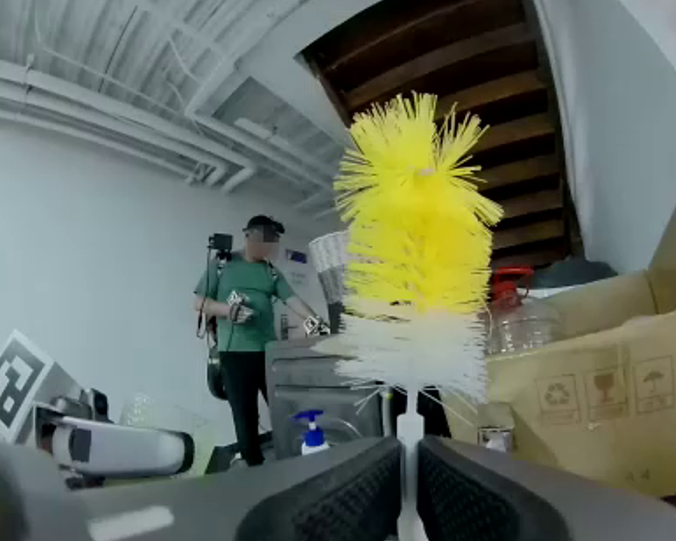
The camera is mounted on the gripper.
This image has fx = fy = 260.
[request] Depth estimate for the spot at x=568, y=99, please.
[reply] 1.03 m
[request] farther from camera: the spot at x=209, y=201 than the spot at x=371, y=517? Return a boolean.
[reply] True
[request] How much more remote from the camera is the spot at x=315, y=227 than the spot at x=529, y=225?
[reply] 1.59 m
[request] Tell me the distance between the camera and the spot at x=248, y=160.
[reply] 2.17 m
